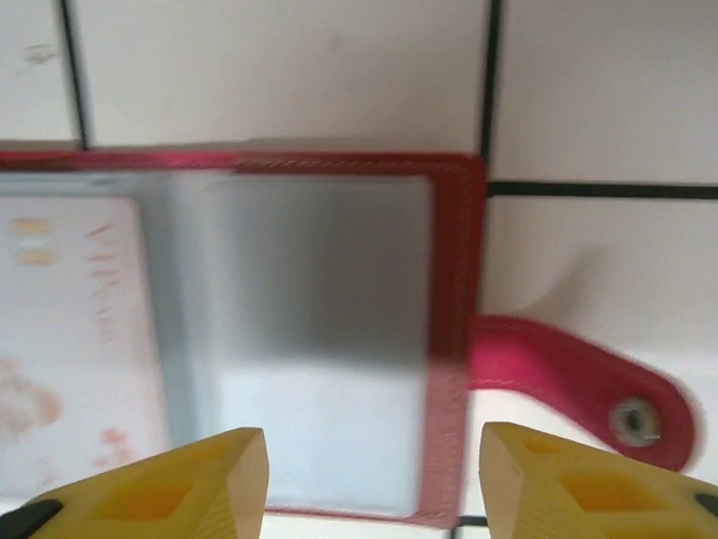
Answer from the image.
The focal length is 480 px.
Q: What's the distance from my viewpoint to the spot at pixel <114, 498> in cm?
A: 6.7
Q: Please estimate how far the spot at pixel <114, 498> lies from the spot at pixel <94, 208>. Use cm.
A: 7.5
Q: depth from camera for the spot at pixel <333, 432>
Use cm.
A: 12.8
Q: How far back from the lens is the spot at pixel <708, 51> in cm?
A: 10.4
Q: Determine the distance from the spot at pixel <129, 225> to the spot at pixel <10, 154>. Use cm.
A: 3.8
